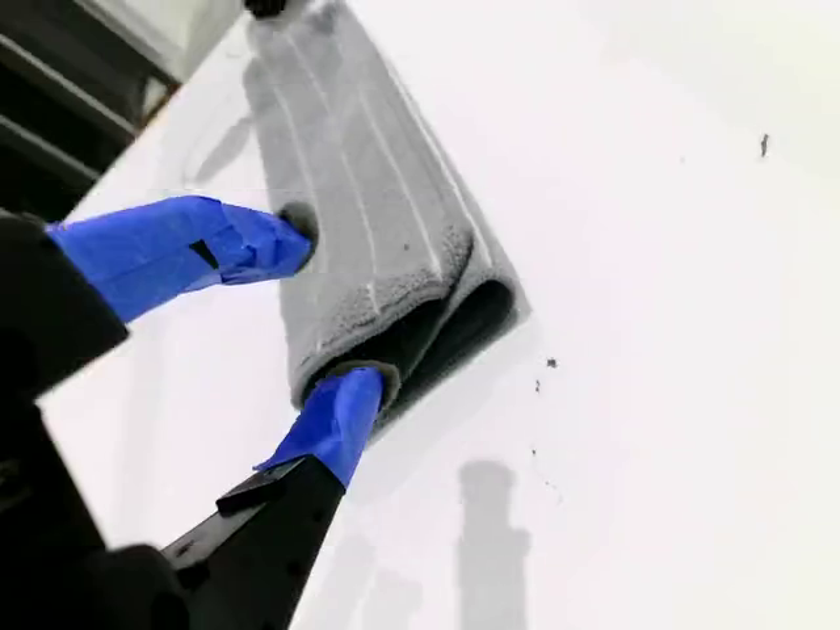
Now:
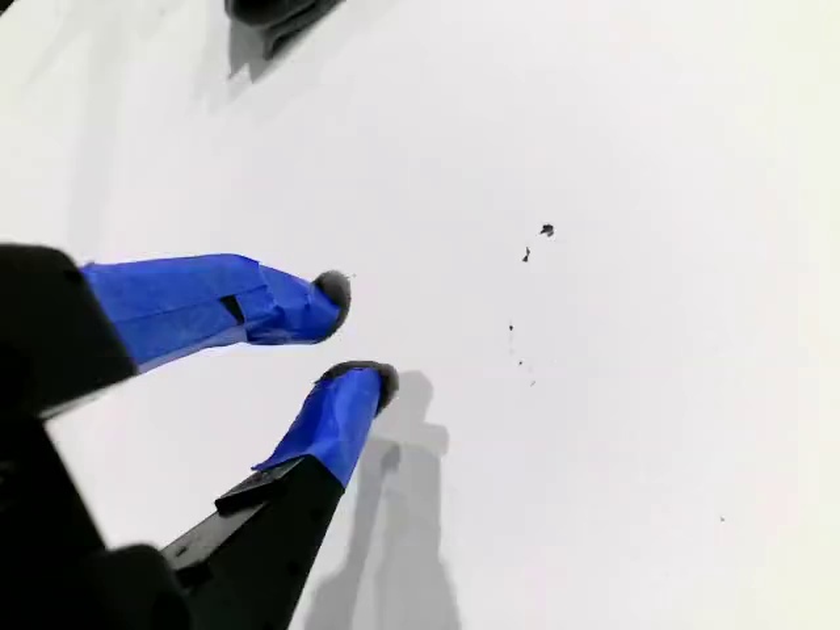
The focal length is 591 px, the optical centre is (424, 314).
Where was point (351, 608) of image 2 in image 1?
out of view
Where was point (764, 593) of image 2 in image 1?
out of view
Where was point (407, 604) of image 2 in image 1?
out of view
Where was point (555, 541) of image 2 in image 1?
out of view
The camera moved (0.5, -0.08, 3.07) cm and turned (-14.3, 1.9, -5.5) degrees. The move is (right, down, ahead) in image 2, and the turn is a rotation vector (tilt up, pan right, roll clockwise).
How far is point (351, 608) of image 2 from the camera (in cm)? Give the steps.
In image 1: out of view, so can't triangulate
Depth by eye ≈ 15.2 cm
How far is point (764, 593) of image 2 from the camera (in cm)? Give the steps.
In image 1: out of view, so can't triangulate
Depth by eye ≈ 10.6 cm
